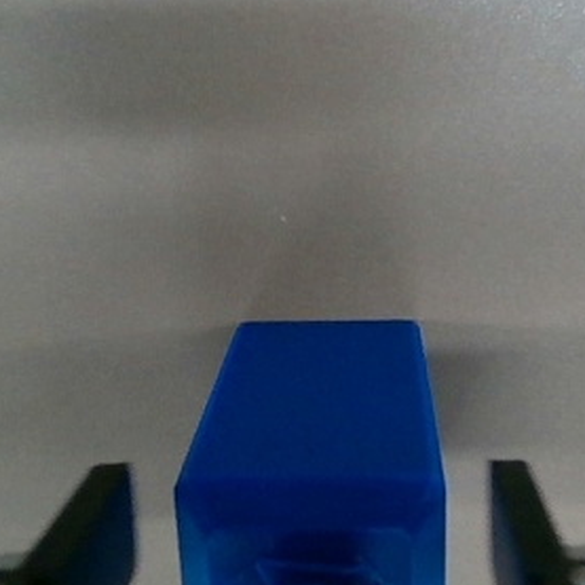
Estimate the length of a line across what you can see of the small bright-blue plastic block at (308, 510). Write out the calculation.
Physical span ≈ 4.5 cm
Endpoints: (178, 510), (444, 510)
Span in the image = 444 - 178 = 266 px
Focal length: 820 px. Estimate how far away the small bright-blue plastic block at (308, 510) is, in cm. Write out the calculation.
Depth = focal length * physical span / span in the image = 820 * 4.5 / 266 = 13.9 cm
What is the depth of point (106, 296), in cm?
20.0
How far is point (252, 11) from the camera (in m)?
0.18
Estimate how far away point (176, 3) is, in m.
0.18
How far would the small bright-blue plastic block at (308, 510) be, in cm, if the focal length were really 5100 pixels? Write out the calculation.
Depth = focal length * physical span / span in the image = 5100 * 4.5 / 266 = 86.3 cm
